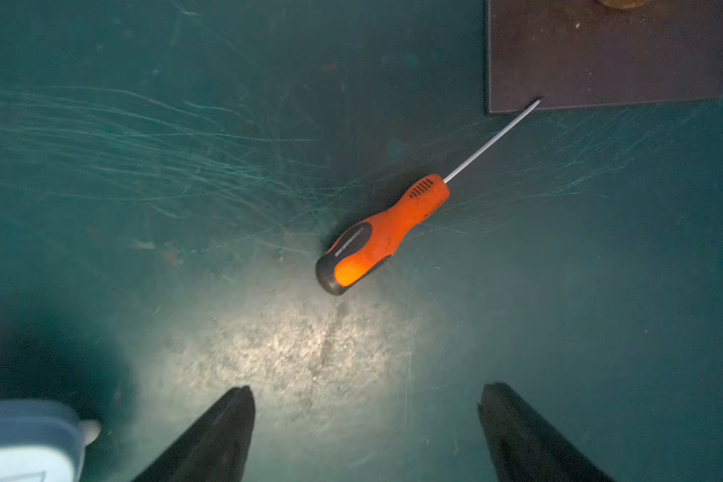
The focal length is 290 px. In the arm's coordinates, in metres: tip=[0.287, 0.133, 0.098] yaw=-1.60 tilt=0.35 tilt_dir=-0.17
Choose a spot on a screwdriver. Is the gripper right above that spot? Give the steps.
Screwdriver: pixel (378, 236)
Going straight down, the gripper lands at: (364, 310)
Gap right in the picture ≈ 0.007 m
Gap up in the picture ≈ 0.046 m
Picture right, in the arm's axes = (cos(yaw), sin(yaw)) = (cos(-1.60), sin(-1.60)) = (-0.029, -1.000)
Picture up, in the arm's axes = (-sin(yaw), cos(yaw)) = (1.000, -0.029)
Move = gap right × picture right + gap up × picture up = 0.007 × (-0.029, -1.000) + 0.046 × (1.000, -0.029) = (0.046, -0.008) m
Target = tip + move = (0.287, 0.133) + (0.046, -0.008) = (0.333, 0.125) m
Distance to move = √(0.046² + (-0.008)²) = 0.047 m
Lined up (within 0.02 m)? 0.047 ≥ 0.02, so no
